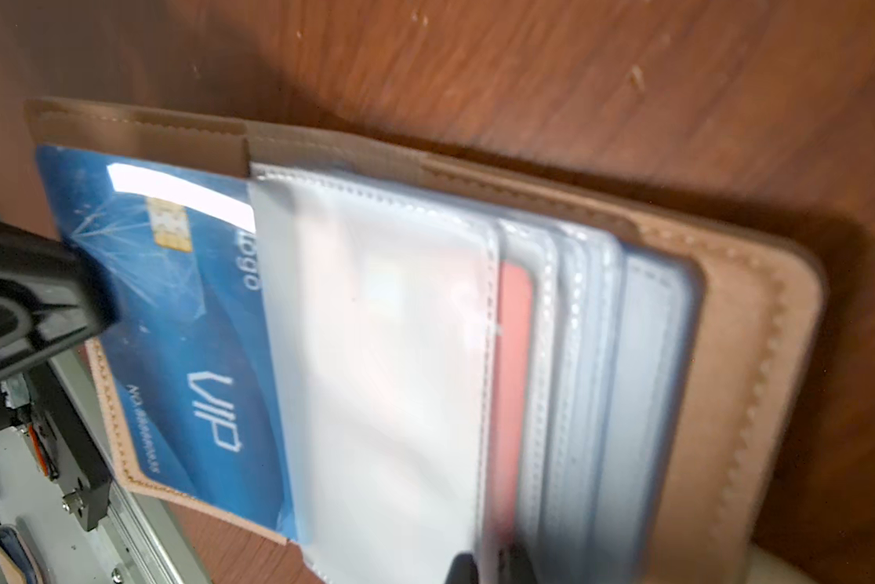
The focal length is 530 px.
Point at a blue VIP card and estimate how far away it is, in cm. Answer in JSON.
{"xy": [161, 221], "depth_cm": 11.4}
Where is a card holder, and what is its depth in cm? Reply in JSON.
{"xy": [375, 267], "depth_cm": 9.0}
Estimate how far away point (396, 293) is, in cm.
9.0
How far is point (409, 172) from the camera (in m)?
0.089
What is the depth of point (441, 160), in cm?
8.6
